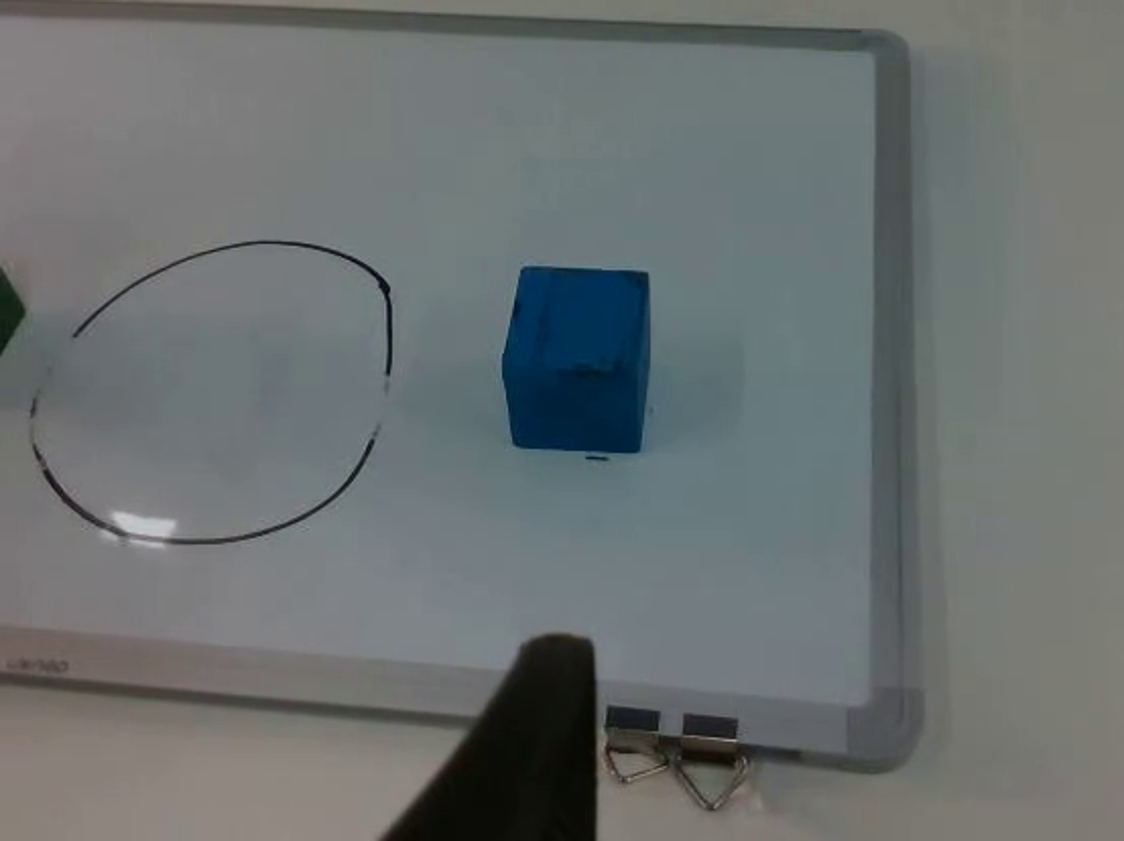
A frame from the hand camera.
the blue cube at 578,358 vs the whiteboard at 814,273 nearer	The blue cube
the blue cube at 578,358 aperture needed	5 centimeters
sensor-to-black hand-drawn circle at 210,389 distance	51 centimeters
